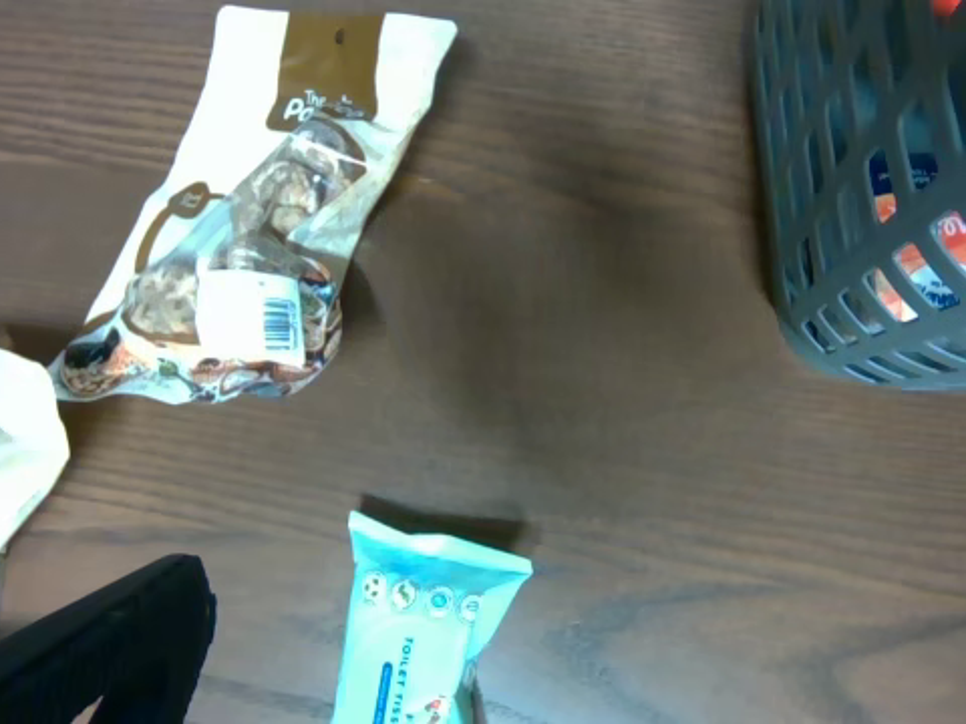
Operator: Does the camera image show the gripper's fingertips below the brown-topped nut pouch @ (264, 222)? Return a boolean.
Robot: True.
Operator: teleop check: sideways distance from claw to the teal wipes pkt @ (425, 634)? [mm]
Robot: Approximately 38 millimetres left.
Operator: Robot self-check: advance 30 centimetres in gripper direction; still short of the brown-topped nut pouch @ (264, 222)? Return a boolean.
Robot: false
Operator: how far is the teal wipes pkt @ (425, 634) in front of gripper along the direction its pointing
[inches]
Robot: It's 5 inches.
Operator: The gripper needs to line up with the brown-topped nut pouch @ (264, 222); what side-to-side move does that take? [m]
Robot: 0.12 metres left, approximately.
